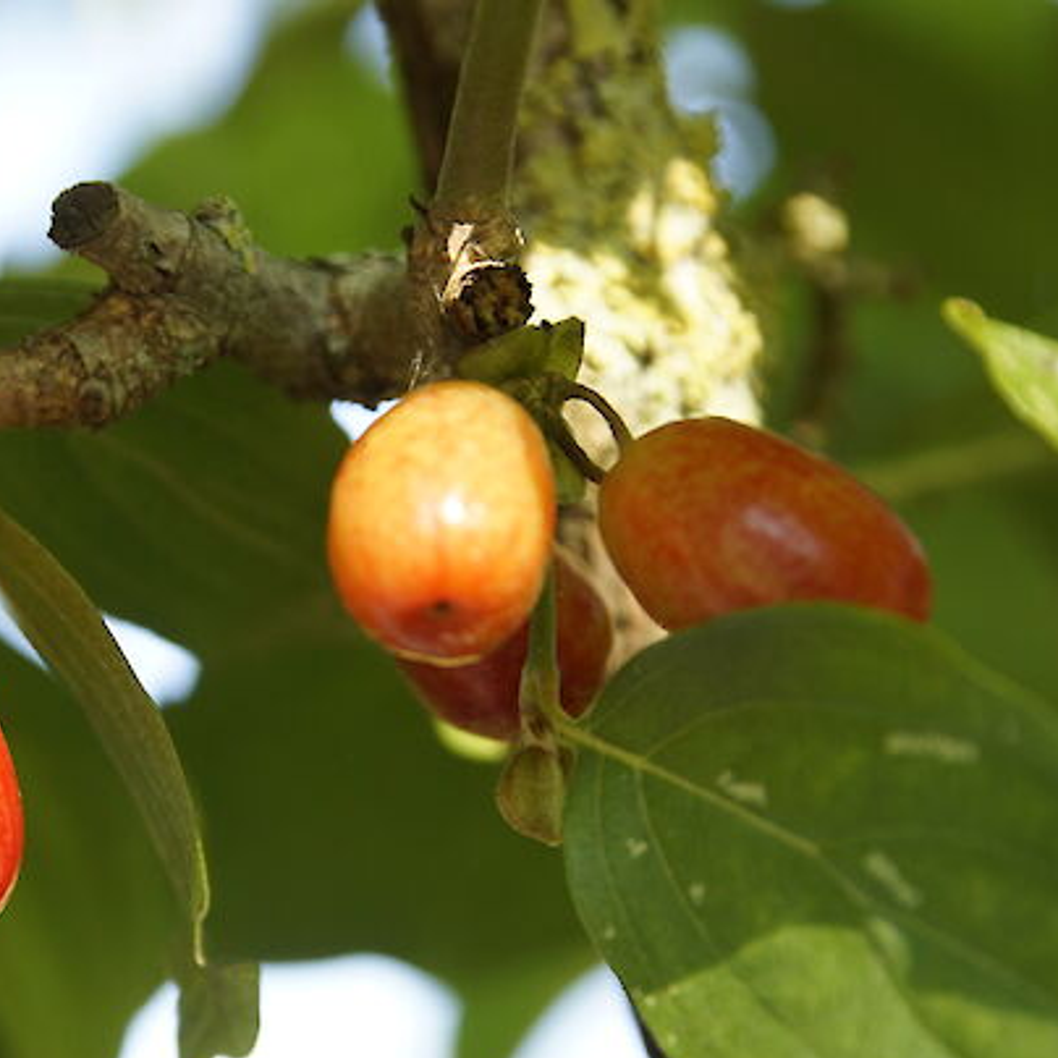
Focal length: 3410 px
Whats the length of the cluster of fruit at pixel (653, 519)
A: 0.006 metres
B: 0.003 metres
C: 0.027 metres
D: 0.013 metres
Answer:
C
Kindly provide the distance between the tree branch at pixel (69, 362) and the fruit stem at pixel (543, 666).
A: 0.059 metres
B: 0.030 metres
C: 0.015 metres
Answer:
B
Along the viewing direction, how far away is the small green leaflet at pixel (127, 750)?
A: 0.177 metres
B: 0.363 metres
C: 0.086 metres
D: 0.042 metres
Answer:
A
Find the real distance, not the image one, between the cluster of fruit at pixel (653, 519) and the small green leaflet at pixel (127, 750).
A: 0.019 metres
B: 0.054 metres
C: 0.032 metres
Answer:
C
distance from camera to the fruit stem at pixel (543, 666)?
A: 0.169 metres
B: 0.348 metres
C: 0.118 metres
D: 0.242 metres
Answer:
A
